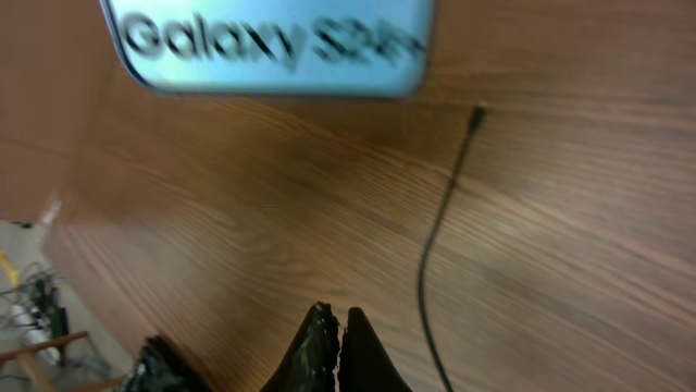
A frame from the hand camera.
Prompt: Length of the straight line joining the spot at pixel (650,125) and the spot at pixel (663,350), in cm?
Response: 17.8 centimetres

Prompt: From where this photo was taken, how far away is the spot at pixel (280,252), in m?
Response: 0.440 metres

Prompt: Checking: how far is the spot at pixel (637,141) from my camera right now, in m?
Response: 0.295 metres

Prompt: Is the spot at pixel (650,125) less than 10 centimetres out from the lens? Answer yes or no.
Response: No

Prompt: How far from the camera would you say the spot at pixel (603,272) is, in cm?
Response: 29.0 centimetres

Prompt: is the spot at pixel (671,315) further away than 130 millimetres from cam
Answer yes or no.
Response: Yes

